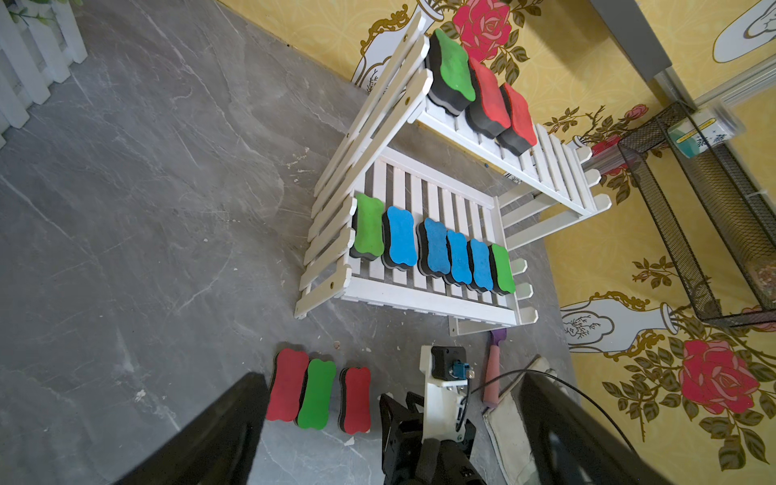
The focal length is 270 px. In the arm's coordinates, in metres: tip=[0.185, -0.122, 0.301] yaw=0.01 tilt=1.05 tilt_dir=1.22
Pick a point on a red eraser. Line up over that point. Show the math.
Red eraser: pixel (287, 384)
Spot straight below the gripper: (256, 385)
Offset right in the image ~ 0.033 m
Offset up in the image ~ 0.001 m
Image right, in the arm's axes = (cos(yaw), sin(yaw)) = (cos(0.01), sin(0.01)) = (1.000, 0.010)
Image up, in the arm's axes = (-sin(yaw), cos(yaw)) = (-0.010, 1.000)
Move = offset right * image right + offset up * image up = 0.033 * (1.000, 0.010) + 0.001 * (-0.010, 1.000) = (0.033, 0.001) m
Target = tip + move = (0.185, -0.122) + (0.033, 0.001) = (0.218, -0.121) m
Length of the move = sqrt(0.033**2 + 0.001**2) = 0.033 m
Lined up before the move (within 0.02 m)? 0.033 >= 0.02, so no
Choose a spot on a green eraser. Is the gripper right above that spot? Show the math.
Green eraser: pixel (317, 393)
Spot straight below the gripper: (256, 385)
Offset right in the image ~ 0.071 m
Offset up in the image ~ -0.008 m
Image right, in the arm's axes = (cos(yaw), sin(yaw)) = (cos(0.01), sin(0.01)) = (1.000, 0.010)
Image up, in the arm's axes = (-sin(yaw), cos(yaw)) = (-0.010, 1.000)
Move = offset right * image right + offset up * image up = 0.071 * (1.000, 0.010) + (-0.008) * (-0.010, 1.000) = (0.071, -0.007) m
Target = tip + move = (0.185, -0.122) + (0.071, -0.007) = (0.256, -0.129) m
Length of the move = sqrt(0.071**2 + (-0.007)**2) = 0.071 m
Lined up (within 0.02 m)? 0.071 >= 0.02, so no
